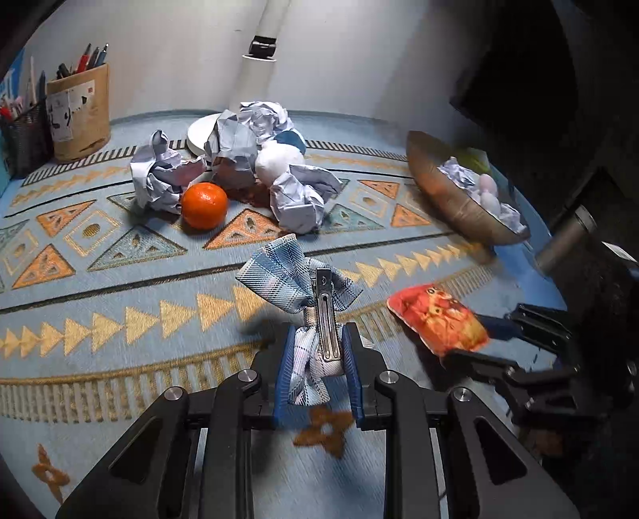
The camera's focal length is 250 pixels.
**Question:** please estimate depth for the surface at (376, 138)
**Answer:** 17.8in

**Question:** Please verify whether the lens is less than 10in from the surface at (178, 312). Yes or no?
**Answer:** yes

**Question:** Order the surface at (407, 393) and the surface at (355, 64) by distance to the camera: which is closest?
**Answer:** the surface at (407, 393)

**Question:** How far into the scene is the surface at (143, 155), counting from the camera?
**Answer:** 5.4in

**Question:** How far back from the lens is the surface at (231, 187)?
**Answer:** 8.1in

**Question:** Looking at this photo, what's the depth of the surface at (145, 389)?
**Answer:** 4.0in

**Question:** dist the surface at (355, 64) to the surface at (143, 155)?
**Answer:** 15.3in

**Question:** What distance separates the surface at (231, 187) from the surface at (376, 138)?
**Answer:** 14.6in

